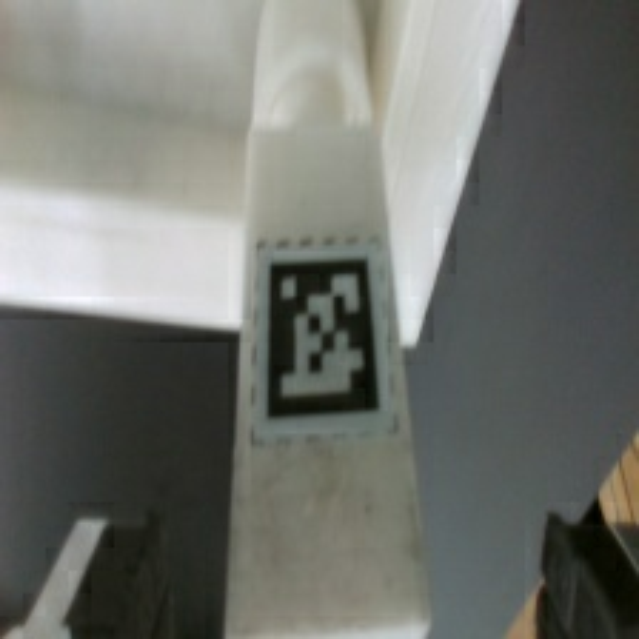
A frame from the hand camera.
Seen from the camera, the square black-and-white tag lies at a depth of 9 centimetres.
